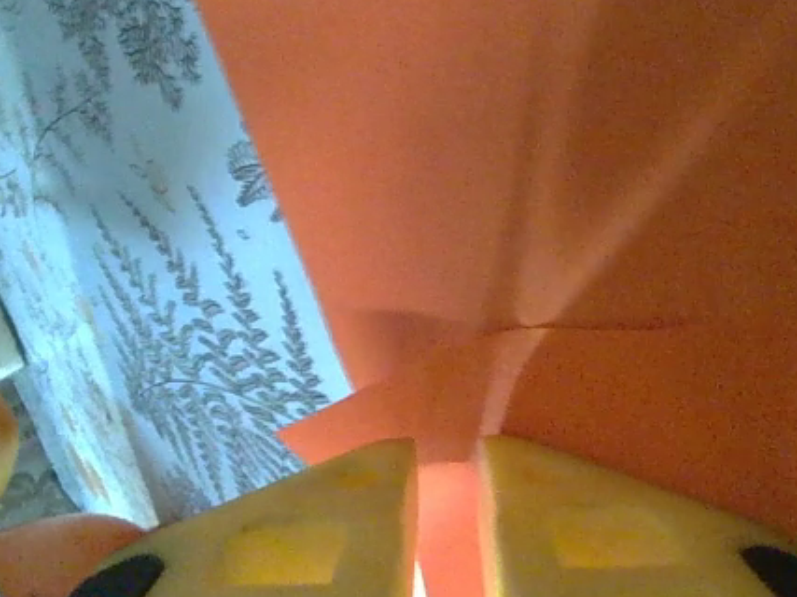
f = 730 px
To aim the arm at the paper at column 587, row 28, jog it 11 millimetres right and 58 millimetres up.
